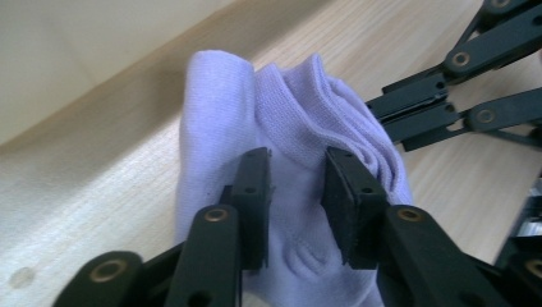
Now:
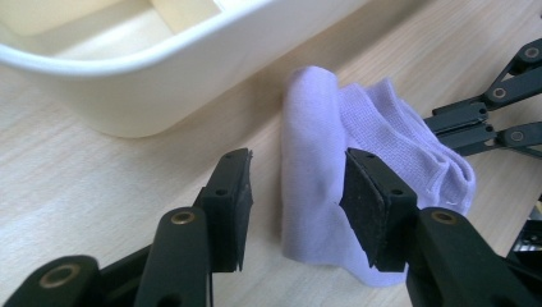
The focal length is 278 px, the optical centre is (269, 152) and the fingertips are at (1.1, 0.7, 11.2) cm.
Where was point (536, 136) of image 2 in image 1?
[510, 114]
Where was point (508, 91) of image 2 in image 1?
[472, 56]
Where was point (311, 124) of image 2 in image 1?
[214, 129]
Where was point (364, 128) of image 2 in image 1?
[281, 127]
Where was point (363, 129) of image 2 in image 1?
[280, 128]
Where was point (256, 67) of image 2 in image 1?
[143, 50]
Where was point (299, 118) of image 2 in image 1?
[200, 120]
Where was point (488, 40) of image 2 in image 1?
[465, 0]
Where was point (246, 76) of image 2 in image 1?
[131, 62]
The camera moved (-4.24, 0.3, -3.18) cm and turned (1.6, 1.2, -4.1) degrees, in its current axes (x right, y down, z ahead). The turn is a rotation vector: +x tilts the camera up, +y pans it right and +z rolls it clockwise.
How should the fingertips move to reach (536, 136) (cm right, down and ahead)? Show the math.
In image 1: (510, 114)
Lens distortion: small
With the camera's turn undone = (510, 114) rotated by (-1.6, -1.2, 4.1) degrees = (501, 139)
Parallax in x = 501 - 536 = -35 px
Pixels from centre = 501 - 269 = 232 px
Depth = (focal length * move right - pixels from centre * move ahead) / parallax = (278 * (-4.24) - 232 * (-3.18)) / (-35) = (-1178.72 - (-737.76)) / (-35) = -440.96 / (-35) = 12.6 cm
Right of the camera = (x - centre x) * depth / focal length = (536 - 269) * 12.6 / 278 = 12.1 cm
Down from the camera = (y - centre y) * depth / focal length = (136 - 152) * 12.6 / 278 = -0.7 cm
Offset = (right, down, depth) - fingertips = (12.1, -0.7, 12.6) - (1.1, 0.7, 11.2) = (11.0, -1.4, 1.4) cm
If I closed now, would that point be between the fingertips? no
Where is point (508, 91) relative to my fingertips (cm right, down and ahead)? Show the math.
In image 1: (472, 56)
Lens distortion: small
With the camera's turn undone = (472, 56) rotated by (-1.6, -1.2, 4.1) degrees = (467, 80)
Parallax in x = 467 - 508 = -41 px
Pixels from centre = 467 - 269 = 198 px
Depth = (focal length * move right - pixels from centre * move ahead) / parallax = (278 * (-4.24) - 198 * (-3.18)) / (-41) = (-1178.72 - (-629.64)) / (-41) = -549.08 / (-41) = 13.4 cm
Right of the camera = (x - centre x) * depth / focal length = (508 - 269) * 13.4 / 278 = 11.5 cm
Down from the camera = (y - centre y) * depth / focal length = (91 - 152) * 13.4 / 278 = -2.9 cm
Offset = (right, down, depth) - fingertips = (11.5, -2.9, 13.4) - (1.1, 0.7, 11.2) = (10.4, -3.6, 2.2) cm
If I closed now, would that point be between the fingertips? no
